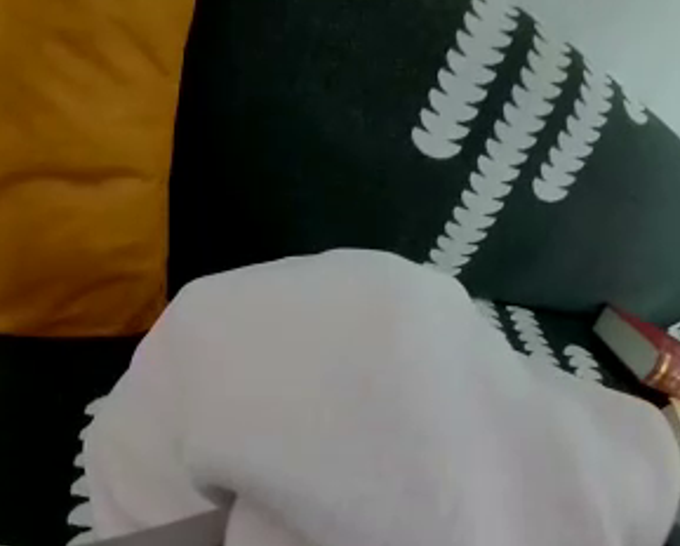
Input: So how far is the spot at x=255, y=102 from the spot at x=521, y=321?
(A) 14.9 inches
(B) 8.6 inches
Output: A
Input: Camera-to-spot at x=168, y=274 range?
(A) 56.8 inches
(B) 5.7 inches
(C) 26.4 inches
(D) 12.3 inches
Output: D
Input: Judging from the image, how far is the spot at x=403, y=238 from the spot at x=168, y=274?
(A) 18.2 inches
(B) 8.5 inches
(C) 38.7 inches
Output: B
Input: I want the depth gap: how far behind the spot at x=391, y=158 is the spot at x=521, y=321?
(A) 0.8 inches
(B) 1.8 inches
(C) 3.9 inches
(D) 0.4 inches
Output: C
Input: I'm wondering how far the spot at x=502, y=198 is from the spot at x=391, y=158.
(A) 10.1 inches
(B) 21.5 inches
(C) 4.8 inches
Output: C
